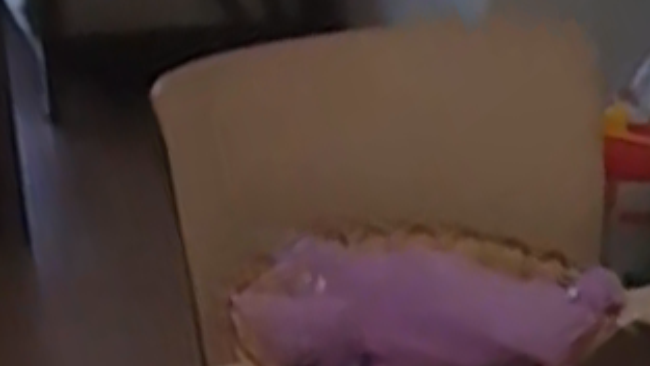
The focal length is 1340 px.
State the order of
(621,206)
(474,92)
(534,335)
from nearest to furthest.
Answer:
(534,335), (474,92), (621,206)

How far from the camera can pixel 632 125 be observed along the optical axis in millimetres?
1463

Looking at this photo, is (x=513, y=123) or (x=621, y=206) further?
(x=621, y=206)

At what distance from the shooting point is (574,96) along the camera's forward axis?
1.260 m

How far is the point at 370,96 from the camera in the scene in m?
1.157

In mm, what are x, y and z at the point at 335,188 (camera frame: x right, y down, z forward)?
(9, 5, 1196)

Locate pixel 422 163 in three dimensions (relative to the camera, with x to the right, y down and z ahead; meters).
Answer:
(0.089, -0.018, 1.227)

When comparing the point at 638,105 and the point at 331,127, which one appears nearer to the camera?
the point at 331,127

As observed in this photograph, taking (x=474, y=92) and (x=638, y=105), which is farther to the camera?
(x=638, y=105)

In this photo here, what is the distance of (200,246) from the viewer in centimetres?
115.8

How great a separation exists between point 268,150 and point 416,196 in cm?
18.0

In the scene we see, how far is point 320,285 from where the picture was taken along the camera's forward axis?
27.77 inches

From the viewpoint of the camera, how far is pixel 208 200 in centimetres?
114.0

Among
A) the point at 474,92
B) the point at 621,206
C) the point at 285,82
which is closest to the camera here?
the point at 285,82

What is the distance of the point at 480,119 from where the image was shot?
123.2cm

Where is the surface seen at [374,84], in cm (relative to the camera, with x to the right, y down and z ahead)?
(4.3, -8.5, 115.4)

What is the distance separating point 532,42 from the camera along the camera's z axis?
3.969ft

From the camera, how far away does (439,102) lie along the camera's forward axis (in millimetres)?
1203

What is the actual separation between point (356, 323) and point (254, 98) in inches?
16.54

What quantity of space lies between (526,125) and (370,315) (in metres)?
0.599

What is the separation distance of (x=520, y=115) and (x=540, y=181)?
80 mm

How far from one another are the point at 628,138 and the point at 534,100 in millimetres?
265

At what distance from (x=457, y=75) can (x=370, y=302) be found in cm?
54.0
